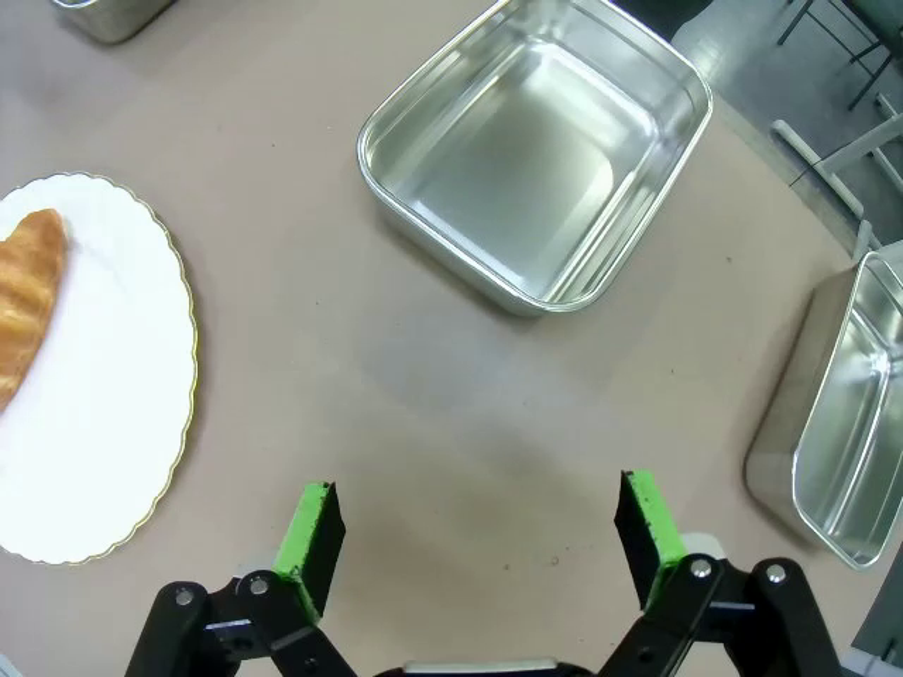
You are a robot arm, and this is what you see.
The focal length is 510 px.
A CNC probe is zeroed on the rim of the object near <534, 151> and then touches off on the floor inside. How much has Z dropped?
53mm.
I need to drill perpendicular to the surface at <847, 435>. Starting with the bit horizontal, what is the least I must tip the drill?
88 degrees.
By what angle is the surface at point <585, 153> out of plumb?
86 degrees.
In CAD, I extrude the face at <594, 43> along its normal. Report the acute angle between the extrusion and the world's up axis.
80 degrees.
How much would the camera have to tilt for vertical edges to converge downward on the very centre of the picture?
11 degrees.
